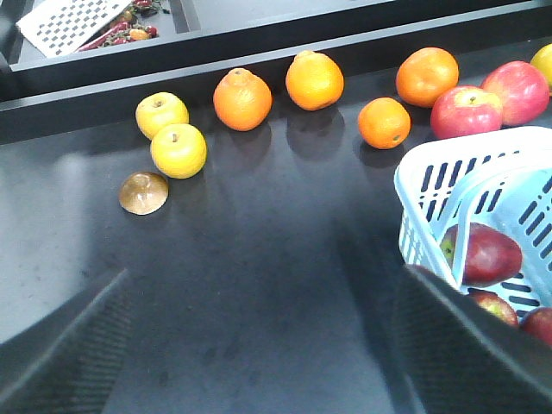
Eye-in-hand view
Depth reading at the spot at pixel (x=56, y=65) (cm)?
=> 76.5 cm
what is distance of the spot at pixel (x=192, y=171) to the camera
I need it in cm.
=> 63.8 cm
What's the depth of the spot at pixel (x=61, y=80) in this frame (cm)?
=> 78.9 cm
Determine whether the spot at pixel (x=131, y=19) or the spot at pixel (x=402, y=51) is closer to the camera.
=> the spot at pixel (x=402, y=51)
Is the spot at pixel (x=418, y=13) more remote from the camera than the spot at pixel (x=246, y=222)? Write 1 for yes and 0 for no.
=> 1
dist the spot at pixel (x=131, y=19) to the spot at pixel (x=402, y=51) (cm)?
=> 58.0 cm
